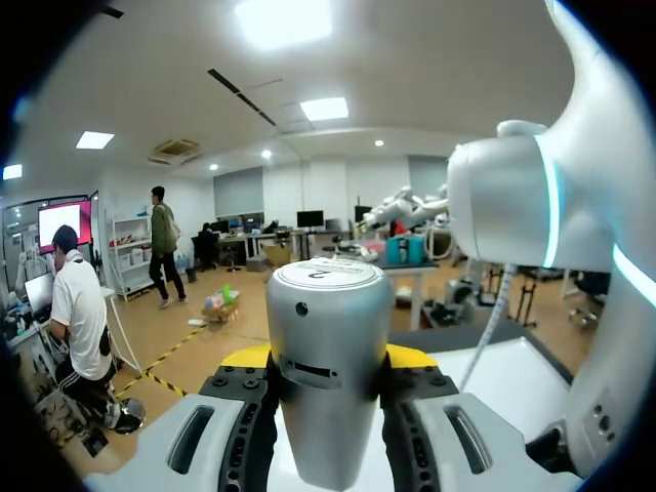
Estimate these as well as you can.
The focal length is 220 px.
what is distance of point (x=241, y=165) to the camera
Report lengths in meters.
4.675 m, roughly.
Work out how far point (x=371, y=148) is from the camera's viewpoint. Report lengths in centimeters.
About 420.5 cm from the camera.
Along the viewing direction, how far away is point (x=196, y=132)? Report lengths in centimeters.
Approximately 250.1 cm.
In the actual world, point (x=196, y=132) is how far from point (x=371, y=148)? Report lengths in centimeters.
I get 342.9 cm.
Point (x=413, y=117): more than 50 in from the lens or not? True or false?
true
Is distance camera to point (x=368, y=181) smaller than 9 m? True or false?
true
